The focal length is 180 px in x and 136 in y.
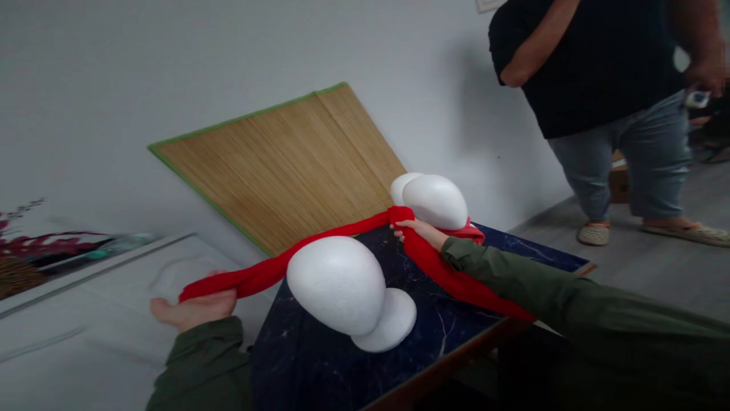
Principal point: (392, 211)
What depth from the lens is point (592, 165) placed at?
0.872 m

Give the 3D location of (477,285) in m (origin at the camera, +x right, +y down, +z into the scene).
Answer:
(0.154, 0.179, 0.325)

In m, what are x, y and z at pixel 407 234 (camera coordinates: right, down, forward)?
(0.029, 0.061, 0.352)

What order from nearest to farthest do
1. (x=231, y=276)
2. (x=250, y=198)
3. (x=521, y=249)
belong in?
(x=231, y=276), (x=521, y=249), (x=250, y=198)

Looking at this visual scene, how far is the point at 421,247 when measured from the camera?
0.340 meters

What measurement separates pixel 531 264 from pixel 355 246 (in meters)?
0.293

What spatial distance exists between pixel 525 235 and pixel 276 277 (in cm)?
172.2

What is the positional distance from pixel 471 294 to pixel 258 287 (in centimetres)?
41.2

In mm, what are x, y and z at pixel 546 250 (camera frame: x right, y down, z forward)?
(359, 122, 417)

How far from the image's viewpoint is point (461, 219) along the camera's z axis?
0.478m

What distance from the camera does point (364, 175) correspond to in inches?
34.96

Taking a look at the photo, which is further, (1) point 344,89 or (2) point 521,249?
(1) point 344,89

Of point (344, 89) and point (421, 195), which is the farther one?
point (344, 89)

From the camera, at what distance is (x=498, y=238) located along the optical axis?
50.4 cm

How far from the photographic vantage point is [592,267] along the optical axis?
1.204 ft

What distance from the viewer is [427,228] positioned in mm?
349

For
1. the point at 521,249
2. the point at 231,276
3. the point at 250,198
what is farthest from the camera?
the point at 250,198

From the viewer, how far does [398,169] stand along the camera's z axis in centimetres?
92.4

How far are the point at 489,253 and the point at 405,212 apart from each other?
19.0 centimetres

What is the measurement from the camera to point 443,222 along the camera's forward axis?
475 millimetres

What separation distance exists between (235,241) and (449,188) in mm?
973

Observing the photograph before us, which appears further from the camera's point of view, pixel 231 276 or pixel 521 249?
pixel 521 249

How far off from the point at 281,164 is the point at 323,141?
23.4 centimetres
